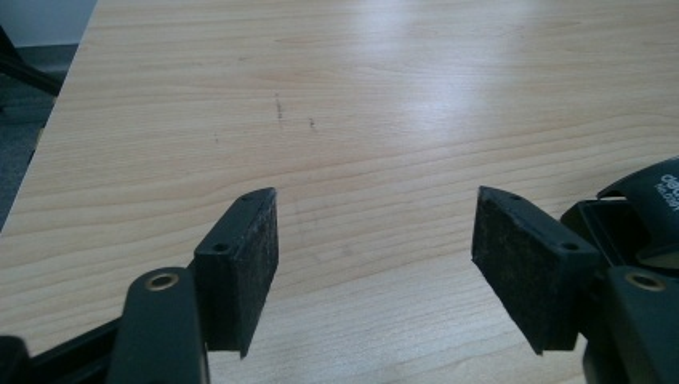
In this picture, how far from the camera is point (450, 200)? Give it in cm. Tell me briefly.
About 20.5 cm from the camera.
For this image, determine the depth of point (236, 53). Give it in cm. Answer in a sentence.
It's roughly 29.4 cm from the lens.
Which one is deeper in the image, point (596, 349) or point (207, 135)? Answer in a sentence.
Point (207, 135) is deeper.
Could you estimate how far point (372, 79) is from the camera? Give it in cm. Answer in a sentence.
Its depth is about 28.1 cm.
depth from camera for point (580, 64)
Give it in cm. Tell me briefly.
About 31.5 cm from the camera.
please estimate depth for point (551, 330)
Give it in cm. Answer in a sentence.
It's about 7.0 cm away.
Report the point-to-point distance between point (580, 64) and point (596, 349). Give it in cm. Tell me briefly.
~33.8 cm
